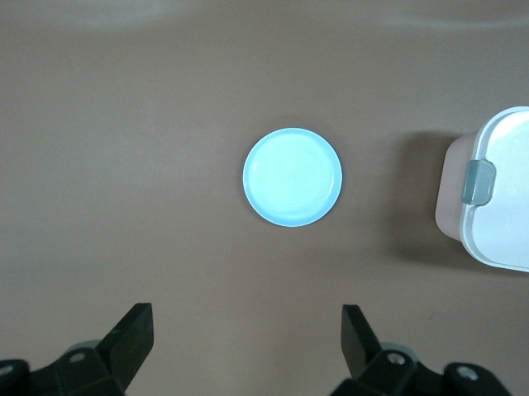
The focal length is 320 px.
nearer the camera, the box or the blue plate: the box
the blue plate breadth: 18.9 centimetres
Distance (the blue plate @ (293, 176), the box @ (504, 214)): 34.1 centimetres
